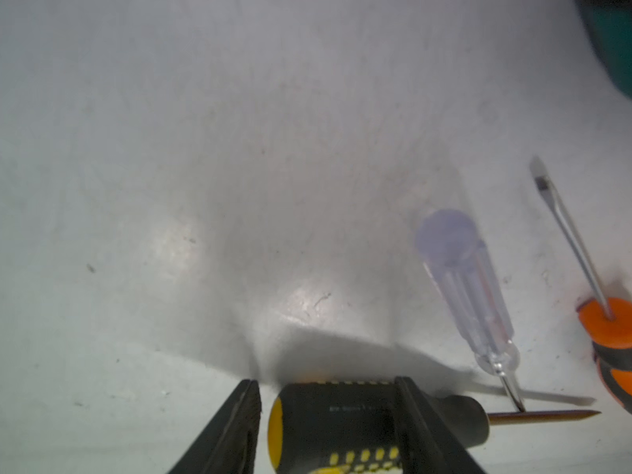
How far is the surface at 348,265 from me, looking through this camera in cm? Digits only.
8.5
Could you figure out which of the surface at 215,63 and the surface at 194,315 is farther away?
surface at 194,315
Is the surface at 391,138 farther from the camera than the surface at 477,316?
nope
